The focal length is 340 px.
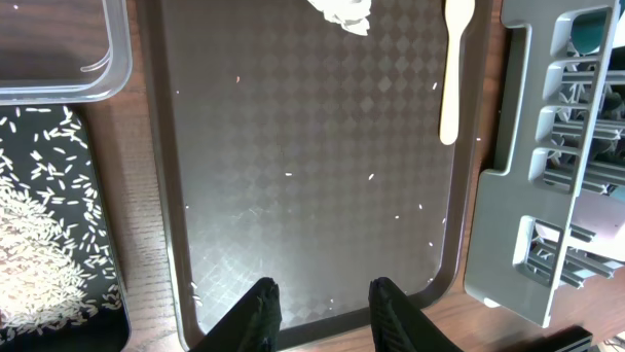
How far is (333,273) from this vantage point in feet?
1.100

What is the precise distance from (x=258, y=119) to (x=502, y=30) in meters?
0.269

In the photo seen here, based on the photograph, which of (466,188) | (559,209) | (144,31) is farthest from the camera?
(466,188)

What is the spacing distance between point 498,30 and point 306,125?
227 mm

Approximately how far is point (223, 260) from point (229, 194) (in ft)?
0.199

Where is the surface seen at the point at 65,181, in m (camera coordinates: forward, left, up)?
(0.234, 0.171, -0.004)

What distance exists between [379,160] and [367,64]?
0.089 meters

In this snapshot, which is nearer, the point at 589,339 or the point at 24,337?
the point at 24,337

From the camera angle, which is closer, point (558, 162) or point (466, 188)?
point (558, 162)

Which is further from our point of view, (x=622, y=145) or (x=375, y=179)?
(x=622, y=145)

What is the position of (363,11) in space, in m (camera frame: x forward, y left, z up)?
(0.265, -0.041, 0.131)

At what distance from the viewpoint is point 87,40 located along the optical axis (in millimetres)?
220

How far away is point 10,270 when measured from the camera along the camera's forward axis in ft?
0.750

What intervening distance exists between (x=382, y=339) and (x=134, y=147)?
23.0 centimetres

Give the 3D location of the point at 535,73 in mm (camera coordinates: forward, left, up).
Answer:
(309, -212, 97)

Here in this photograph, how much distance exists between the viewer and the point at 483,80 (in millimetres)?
337

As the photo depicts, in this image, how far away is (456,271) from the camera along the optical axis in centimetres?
38.3

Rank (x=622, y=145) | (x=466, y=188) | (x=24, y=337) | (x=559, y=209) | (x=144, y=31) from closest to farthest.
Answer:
(x=144, y=31) → (x=24, y=337) → (x=559, y=209) → (x=466, y=188) → (x=622, y=145)

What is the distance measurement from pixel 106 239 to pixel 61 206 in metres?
0.038

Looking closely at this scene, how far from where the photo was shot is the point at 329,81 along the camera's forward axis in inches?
11.17

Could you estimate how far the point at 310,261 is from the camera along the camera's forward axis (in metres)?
0.322

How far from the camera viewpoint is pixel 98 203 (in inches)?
9.64

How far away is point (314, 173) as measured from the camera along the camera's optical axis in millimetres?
300
